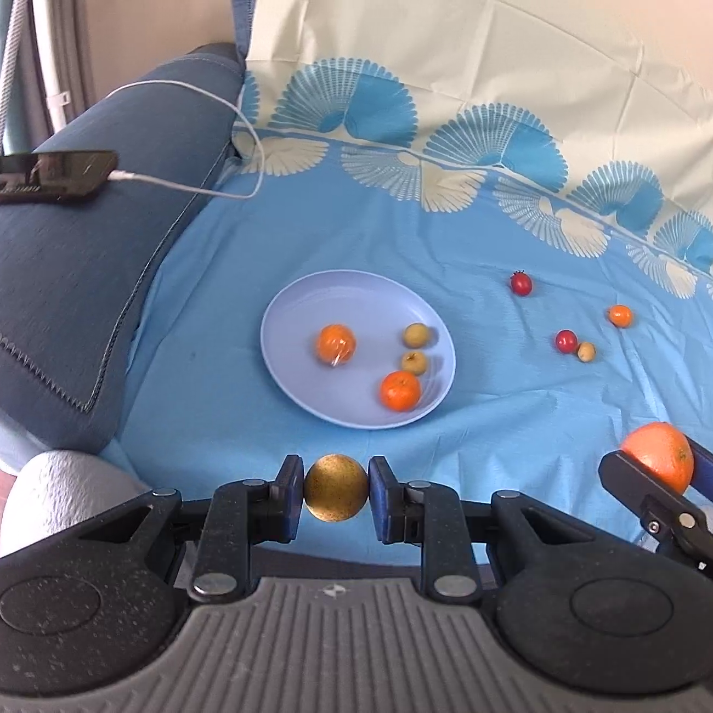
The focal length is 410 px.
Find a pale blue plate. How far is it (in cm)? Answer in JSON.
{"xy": [372, 305], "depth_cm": 44.9}
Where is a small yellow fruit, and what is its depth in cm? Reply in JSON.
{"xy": [335, 484], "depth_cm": 12.9}
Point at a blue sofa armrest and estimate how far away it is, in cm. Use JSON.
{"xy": [24, 310], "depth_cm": 22.7}
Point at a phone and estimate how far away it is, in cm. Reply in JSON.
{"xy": [52, 176], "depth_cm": 26.7}
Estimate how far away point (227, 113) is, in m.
0.53
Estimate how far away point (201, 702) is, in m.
0.04
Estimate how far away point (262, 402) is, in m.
0.36
